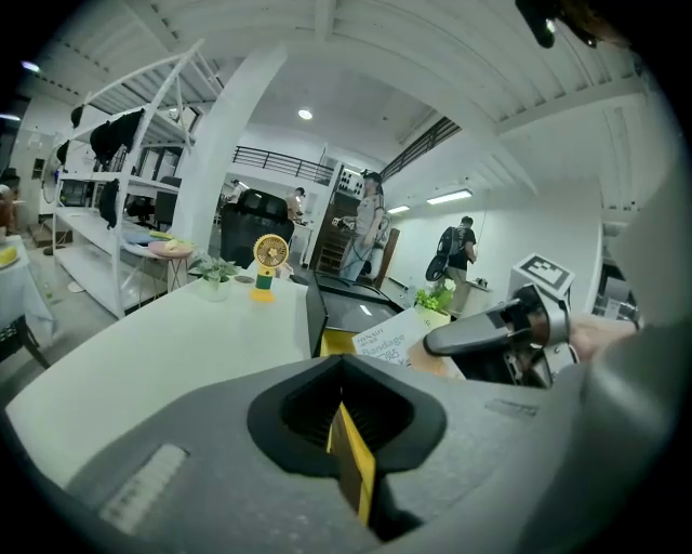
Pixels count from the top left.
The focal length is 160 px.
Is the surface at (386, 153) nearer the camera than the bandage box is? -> No
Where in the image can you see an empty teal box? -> The camera can't see the empty teal box from here.
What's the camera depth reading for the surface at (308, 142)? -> 6.02 m
